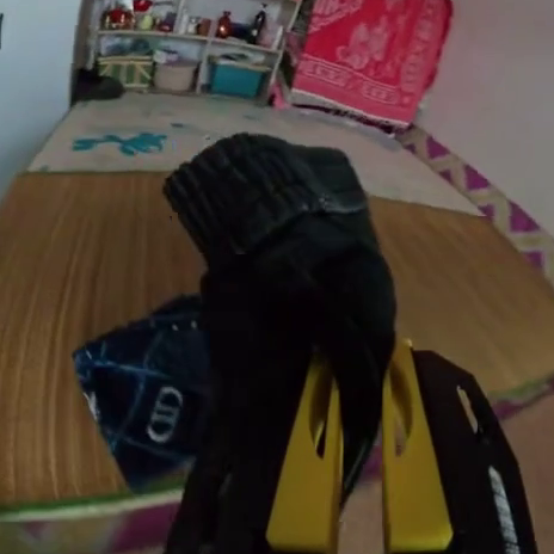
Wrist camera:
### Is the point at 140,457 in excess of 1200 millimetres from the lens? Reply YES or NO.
NO

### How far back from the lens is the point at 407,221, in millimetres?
1449 millimetres

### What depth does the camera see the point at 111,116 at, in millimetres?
1801 millimetres

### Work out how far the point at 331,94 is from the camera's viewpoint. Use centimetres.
232.2 centimetres

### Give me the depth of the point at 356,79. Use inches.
89.3 inches

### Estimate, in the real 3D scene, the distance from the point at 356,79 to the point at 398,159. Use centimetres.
68.9 centimetres

